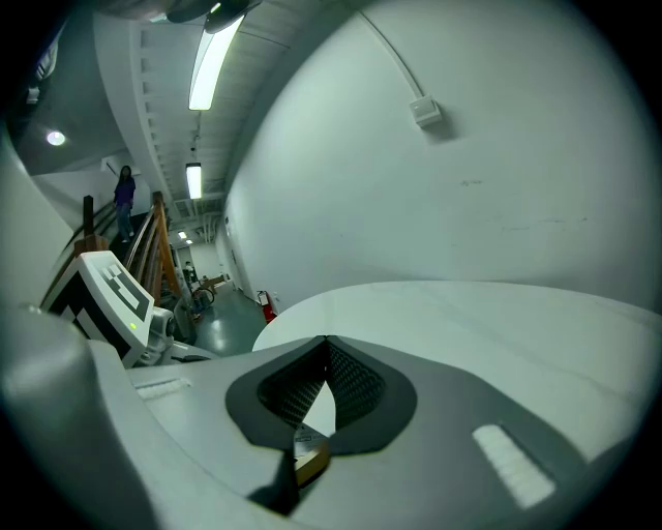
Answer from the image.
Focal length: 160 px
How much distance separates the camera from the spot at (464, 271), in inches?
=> 16.7 inches from the camera.
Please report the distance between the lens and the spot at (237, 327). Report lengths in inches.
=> Roughly 78.1 inches from the viewpoint.
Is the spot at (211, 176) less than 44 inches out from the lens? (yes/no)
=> no
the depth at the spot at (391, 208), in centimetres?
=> Maybe 55.8 centimetres.
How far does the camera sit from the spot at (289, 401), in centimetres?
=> Roughly 6.8 centimetres from the viewpoint.
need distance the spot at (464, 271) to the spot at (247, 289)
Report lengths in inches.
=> ~131.5 inches
